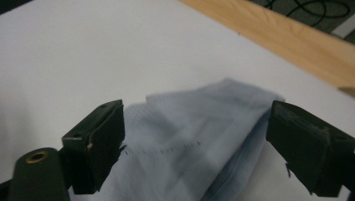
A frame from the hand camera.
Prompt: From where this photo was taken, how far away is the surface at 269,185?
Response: Its depth is about 0.154 m.

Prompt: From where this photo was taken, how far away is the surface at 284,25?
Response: Its depth is about 0.280 m.

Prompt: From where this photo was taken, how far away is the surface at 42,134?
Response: Its depth is about 0.209 m.

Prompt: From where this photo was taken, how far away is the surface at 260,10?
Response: Its depth is about 0.306 m.

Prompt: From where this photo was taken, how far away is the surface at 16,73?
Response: Its depth is about 0.274 m.

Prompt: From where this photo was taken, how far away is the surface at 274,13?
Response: Its depth is about 0.298 m.

